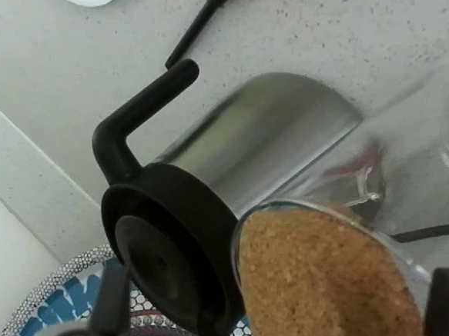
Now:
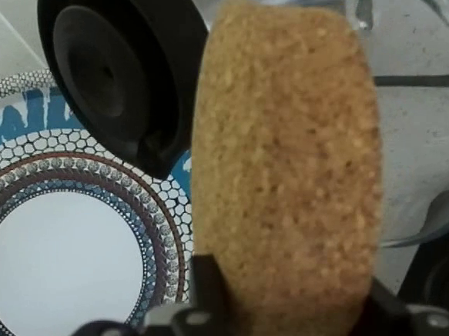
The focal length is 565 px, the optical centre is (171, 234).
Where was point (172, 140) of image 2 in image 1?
[223, 313]
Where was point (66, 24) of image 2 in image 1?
[124, 228]
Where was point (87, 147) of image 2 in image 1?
hidden
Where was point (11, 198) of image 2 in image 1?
out of view
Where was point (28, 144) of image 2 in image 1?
hidden
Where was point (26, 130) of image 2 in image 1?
hidden
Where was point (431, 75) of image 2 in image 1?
out of view
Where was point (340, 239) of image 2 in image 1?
moved
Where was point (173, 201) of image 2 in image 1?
out of view
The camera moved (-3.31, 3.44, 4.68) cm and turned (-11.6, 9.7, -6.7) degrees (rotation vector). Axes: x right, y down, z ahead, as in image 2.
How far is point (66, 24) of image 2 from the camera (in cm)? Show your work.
In image 1: (124, 228)
Lens distortion: small
Without the rotation = (124, 228) rotated by (11.6, -9.7, 6.7) degrees = (31, 98)
Shift in y = 98 - 24 = 74 px
Pixels from centre = 98 - 234 = -136 px
Depth = (focal length * move down - pixels from centre * move ahead) / shift = (565 * 3.44 - (-136) * 4.68) / 74 = (1943.6 - (-636.48)) / 74 = 2580.08 / 74 = 34.9 cm
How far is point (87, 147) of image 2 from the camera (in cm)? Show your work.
In image 1: hidden, so can't triangulate
Depth by eye ≈ 61.4 cm
